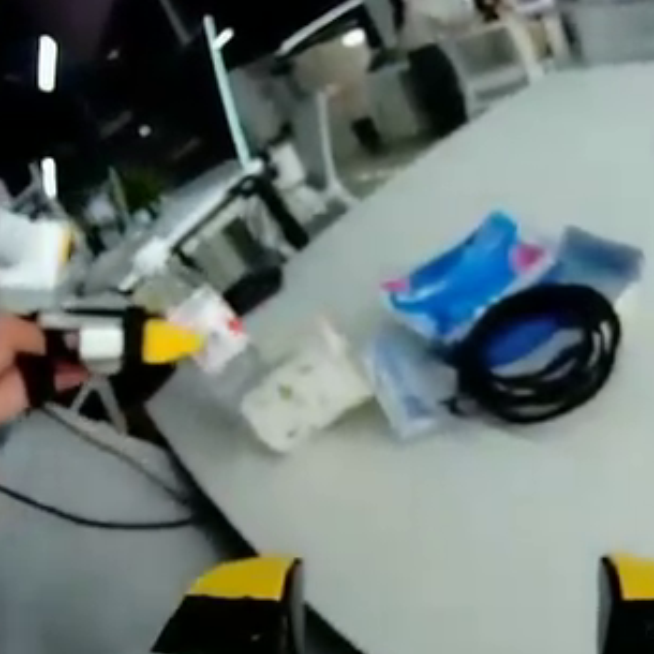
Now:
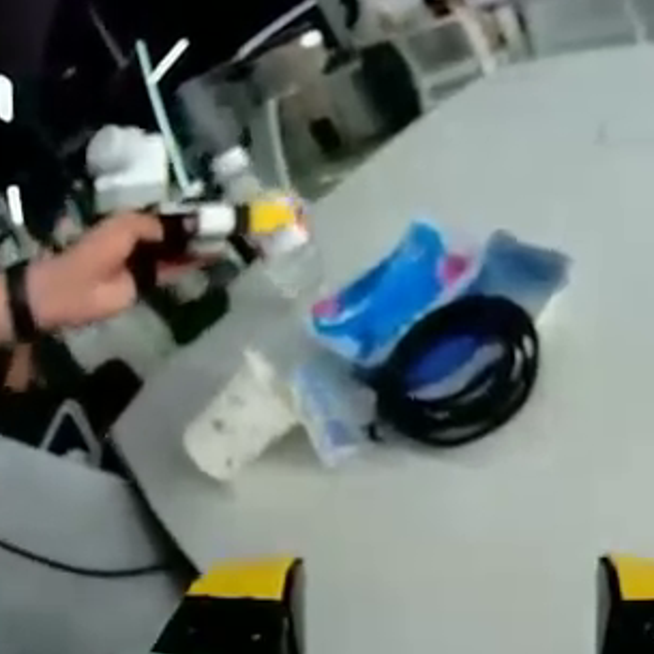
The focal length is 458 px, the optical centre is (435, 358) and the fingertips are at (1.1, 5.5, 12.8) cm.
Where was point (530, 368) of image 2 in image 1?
[609, 353]
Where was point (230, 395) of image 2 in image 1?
[300, 363]
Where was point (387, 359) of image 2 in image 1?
[464, 338]
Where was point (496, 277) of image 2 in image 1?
[571, 267]
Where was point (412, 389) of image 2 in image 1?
[493, 366]
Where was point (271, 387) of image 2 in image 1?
[345, 357]
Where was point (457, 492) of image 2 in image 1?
[535, 470]
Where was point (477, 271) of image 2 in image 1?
[551, 260]
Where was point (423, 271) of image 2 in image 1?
[498, 257]
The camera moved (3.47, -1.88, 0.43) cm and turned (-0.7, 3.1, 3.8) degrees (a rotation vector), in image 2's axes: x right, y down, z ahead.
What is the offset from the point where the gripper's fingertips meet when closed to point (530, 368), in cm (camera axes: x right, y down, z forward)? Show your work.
Same point in image 1: (609, 353)
Lens distortion: too large to triangulate
Depth ≈ 25.7 cm
Right of the camera = (x - centre x) · depth / focal length = (530 - 435) · 25.7 / 458 = 5.3 cm
Down from the camera = (y - centre y) · depth / focal length = (368 - 358) · 25.7 / 458 = 0.6 cm
Offset = (right, down, depth) - fingertips = (5.3, 0.6, 25.7) - (1.1, 5.5, 12.8) = (4.2, -4.9, 12.9) cm
Between the fingers? no
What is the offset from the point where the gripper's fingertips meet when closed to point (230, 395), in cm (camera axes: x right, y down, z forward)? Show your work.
Same point in image 1: (300, 363)
Lens distortion: too large to triangulate
Depth ≈ 28.9 cm
Right of the camera ≈ -14.0 cm
Down from the camera ≈ 2.6 cm
Offset = (right, down, depth) - fingertips = (-14.0, 2.6, 28.9) - (1.1, 5.5, 12.8) = (-15.1, -2.9, 16.1) cm
Between the fingers? no
